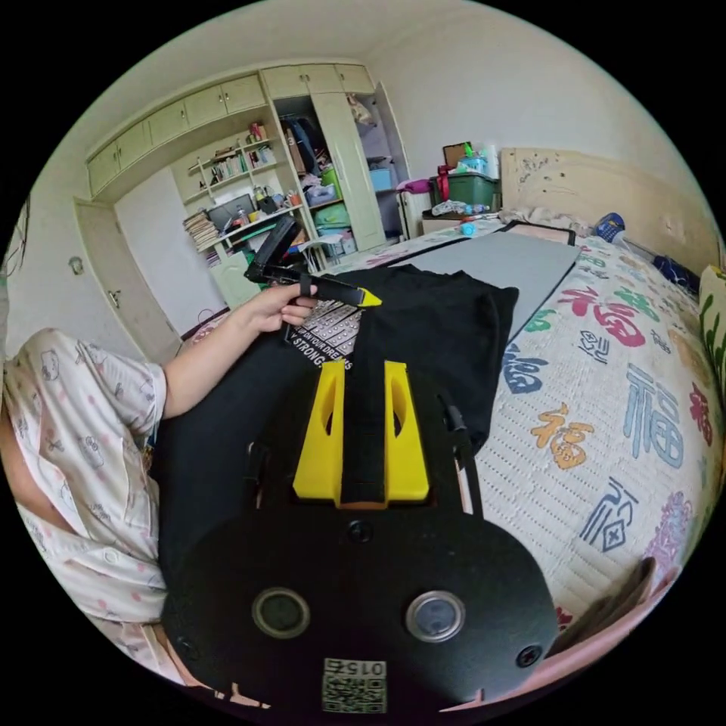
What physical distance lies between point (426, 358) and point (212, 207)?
4100 millimetres

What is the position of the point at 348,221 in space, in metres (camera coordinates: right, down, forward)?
(-0.240, -2.374, 2.948)

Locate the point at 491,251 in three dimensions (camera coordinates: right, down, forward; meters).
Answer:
(0.582, -0.536, 0.775)

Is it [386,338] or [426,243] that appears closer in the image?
[386,338]

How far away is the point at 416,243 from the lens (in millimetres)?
1181

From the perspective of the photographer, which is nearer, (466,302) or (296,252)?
(466,302)

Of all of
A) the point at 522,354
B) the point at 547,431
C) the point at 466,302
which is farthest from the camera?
the point at 466,302

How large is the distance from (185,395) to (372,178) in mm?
4004

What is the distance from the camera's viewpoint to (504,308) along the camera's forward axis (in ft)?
1.313

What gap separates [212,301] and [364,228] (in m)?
2.918

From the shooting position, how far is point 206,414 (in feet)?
1.322

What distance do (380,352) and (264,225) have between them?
3.515 meters

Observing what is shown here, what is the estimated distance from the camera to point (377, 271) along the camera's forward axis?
764 millimetres

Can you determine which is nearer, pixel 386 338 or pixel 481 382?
pixel 481 382

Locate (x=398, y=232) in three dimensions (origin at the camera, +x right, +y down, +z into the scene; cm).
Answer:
(64.8, -255.0, 346.1)

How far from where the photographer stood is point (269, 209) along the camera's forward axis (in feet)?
8.514

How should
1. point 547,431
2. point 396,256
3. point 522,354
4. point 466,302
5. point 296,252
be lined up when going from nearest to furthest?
1. point 547,431
2. point 522,354
3. point 466,302
4. point 396,256
5. point 296,252

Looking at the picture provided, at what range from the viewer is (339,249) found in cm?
321.8

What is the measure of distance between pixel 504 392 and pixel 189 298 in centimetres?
436.8

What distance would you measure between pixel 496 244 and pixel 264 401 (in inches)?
48.09

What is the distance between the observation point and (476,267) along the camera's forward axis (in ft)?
2.140

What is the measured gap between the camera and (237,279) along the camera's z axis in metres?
2.693

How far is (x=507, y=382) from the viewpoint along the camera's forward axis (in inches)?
11.61
